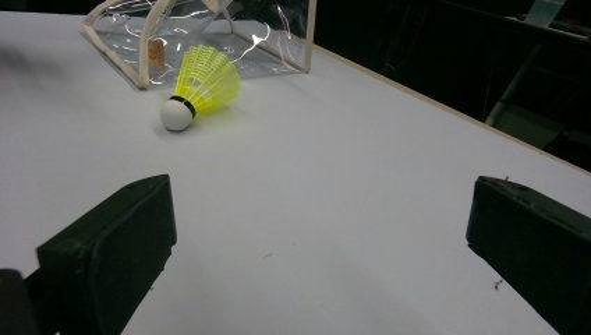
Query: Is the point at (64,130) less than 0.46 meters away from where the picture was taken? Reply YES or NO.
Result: YES
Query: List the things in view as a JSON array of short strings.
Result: ["shuttlecock", "clear plastic case with pale edging", "white tabletop", "two dark gripper fingers"]
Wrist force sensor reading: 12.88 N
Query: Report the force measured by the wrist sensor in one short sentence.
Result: The wrist sensor measures a force of 12.88 N.
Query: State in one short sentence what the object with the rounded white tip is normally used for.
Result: It is normally hit back and forth over a net with rackets in a game of badminton.
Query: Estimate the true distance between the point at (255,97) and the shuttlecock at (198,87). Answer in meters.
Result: Approximately 0.097 meters
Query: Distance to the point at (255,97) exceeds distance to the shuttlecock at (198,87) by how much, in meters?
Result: Approximately 0.087 meters
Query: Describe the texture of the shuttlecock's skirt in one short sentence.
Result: The skirt has an open, net-like mesh texture with ribs running along it.
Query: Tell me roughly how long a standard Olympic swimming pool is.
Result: 50 metres
